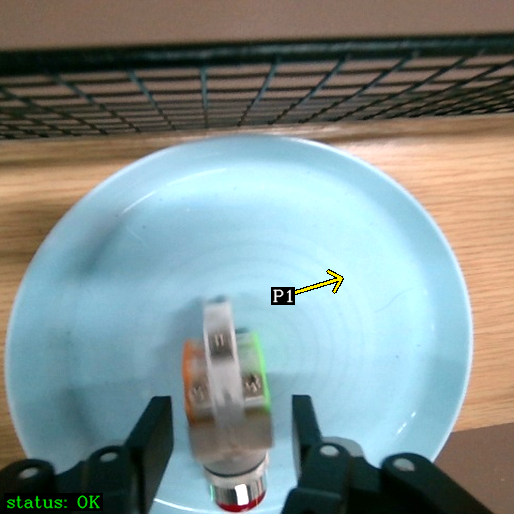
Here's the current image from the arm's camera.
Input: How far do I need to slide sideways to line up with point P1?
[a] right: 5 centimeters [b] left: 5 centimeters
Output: [a] right: 5 centimeters
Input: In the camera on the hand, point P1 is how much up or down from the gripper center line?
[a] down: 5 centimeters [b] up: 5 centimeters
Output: [b] up: 5 centimeters
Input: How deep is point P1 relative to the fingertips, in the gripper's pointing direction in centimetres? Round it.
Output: 2 centimeters
